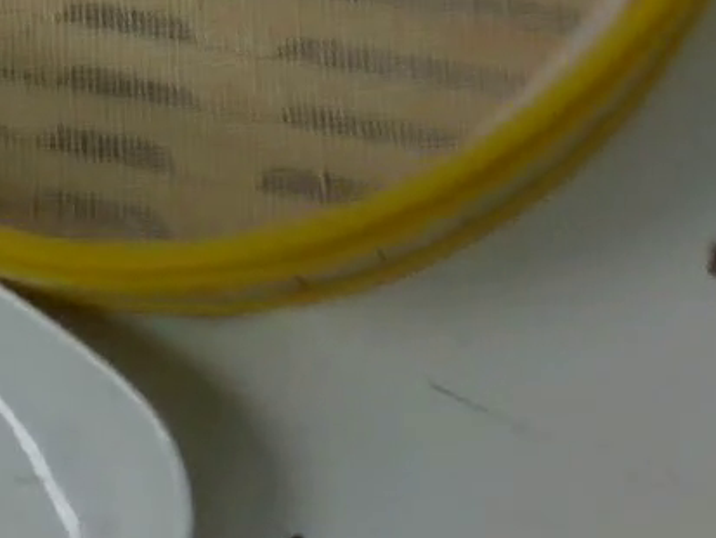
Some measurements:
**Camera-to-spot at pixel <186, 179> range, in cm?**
33.7

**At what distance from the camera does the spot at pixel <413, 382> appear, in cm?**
35.9

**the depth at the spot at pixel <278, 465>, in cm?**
35.9

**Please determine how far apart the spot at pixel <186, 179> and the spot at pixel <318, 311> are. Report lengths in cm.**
4.8

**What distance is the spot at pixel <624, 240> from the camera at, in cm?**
36.1

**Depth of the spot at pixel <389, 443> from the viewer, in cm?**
35.8

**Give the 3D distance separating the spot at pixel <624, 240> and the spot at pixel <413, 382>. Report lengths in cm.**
5.7

